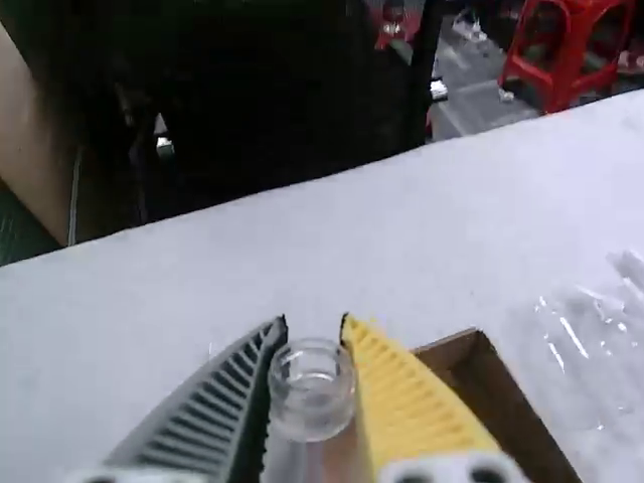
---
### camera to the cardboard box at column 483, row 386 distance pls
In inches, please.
14.7

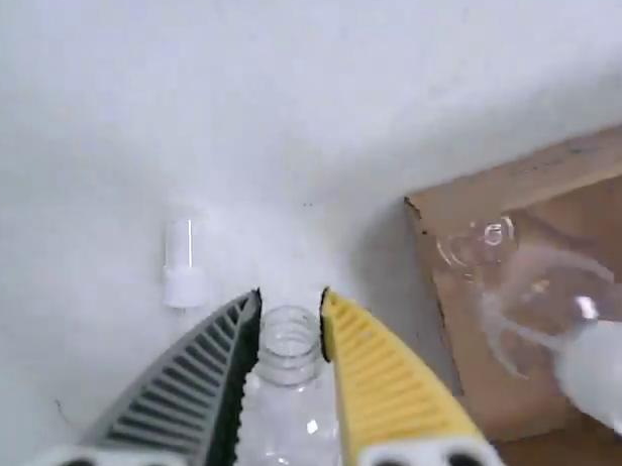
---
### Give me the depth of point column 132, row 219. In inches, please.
7.6

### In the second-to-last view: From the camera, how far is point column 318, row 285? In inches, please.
17.5

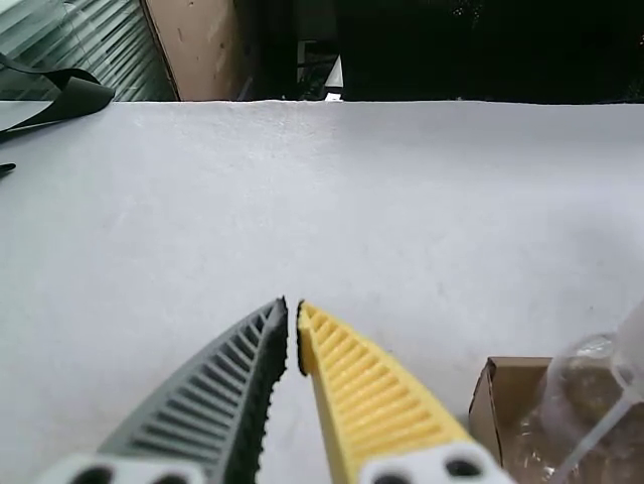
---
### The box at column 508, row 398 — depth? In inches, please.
7.0

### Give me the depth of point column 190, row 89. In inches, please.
31.1

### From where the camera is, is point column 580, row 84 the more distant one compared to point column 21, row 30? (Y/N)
N

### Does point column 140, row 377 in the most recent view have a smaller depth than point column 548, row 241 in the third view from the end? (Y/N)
Y

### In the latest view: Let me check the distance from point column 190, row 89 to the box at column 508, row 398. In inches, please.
29.7

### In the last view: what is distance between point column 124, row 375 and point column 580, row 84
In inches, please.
19.8

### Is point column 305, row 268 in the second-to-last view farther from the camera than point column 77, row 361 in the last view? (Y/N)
N

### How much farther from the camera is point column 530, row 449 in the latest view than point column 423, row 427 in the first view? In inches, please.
3.2

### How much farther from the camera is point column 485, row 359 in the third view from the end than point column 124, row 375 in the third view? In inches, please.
5.1

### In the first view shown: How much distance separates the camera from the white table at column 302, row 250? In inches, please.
18.5

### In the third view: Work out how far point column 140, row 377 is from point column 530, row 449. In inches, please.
7.1

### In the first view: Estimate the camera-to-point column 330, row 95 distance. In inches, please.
25.9

